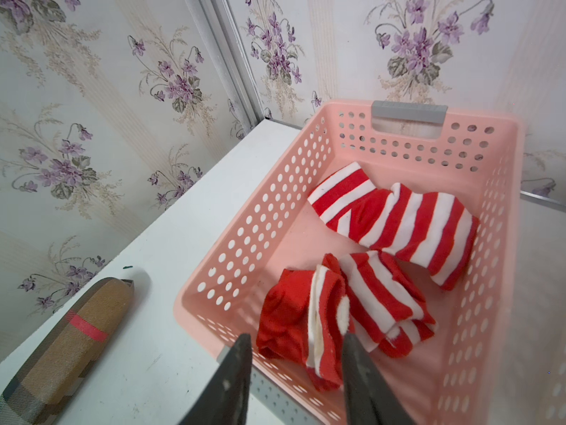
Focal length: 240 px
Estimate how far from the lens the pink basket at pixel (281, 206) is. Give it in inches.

11.5 inches

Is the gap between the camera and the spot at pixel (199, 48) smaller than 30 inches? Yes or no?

Yes

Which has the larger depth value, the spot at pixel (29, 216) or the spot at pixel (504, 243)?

The spot at pixel (29, 216)

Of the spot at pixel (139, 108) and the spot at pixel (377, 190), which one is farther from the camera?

The spot at pixel (139, 108)

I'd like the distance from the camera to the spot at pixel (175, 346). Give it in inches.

10.7 inches

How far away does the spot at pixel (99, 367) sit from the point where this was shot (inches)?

11.2 inches

